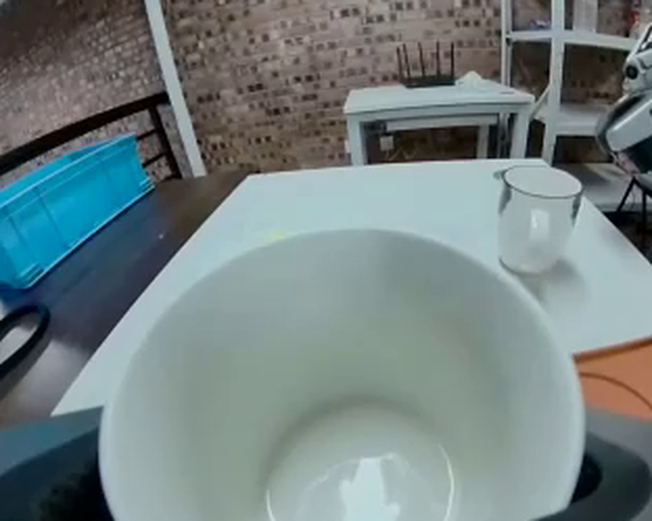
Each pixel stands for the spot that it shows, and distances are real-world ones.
The estimated distance from pixel x=264, y=149 to pixel x=350, y=53 is 0.9 m.
From pixel x=101, y=340 to pixel x=623, y=245 it is 0.6 m.
Pixel x=172, y=157 lies at a distance from pixel x=383, y=195 of about 2.2 m.
From the viewpoint of this photo, pixel x=623, y=245 is 0.3 m away.
